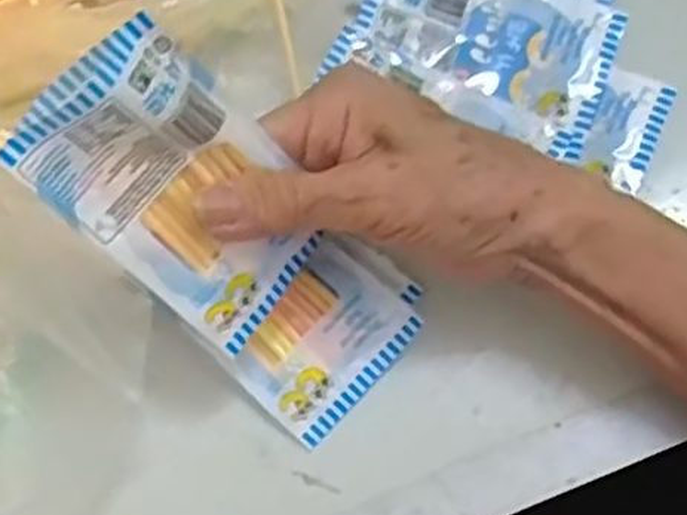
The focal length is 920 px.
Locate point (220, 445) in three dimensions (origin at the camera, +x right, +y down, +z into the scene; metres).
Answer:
(-0.049, 0.075, 0.355)

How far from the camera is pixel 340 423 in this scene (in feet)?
1.154

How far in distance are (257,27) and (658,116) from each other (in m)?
0.165

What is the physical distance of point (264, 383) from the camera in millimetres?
351

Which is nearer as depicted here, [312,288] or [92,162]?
[92,162]

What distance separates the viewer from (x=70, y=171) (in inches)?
11.05

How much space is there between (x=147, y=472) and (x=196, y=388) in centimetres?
3.9

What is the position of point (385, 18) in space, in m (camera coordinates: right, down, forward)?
(0.017, -0.097, 0.395)

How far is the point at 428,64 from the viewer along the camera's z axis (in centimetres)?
39.1

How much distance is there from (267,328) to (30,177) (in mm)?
116

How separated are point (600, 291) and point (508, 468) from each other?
81 mm

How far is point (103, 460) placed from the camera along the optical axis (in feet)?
1.150

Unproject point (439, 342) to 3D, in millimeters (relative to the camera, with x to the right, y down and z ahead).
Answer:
(38, 34, 360)

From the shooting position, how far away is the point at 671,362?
0.317 metres

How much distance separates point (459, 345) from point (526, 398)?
0.108 feet

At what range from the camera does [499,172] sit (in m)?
0.291

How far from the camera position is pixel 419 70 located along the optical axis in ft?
1.283

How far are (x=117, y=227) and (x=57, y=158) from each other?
28mm

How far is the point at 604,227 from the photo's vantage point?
0.303 meters
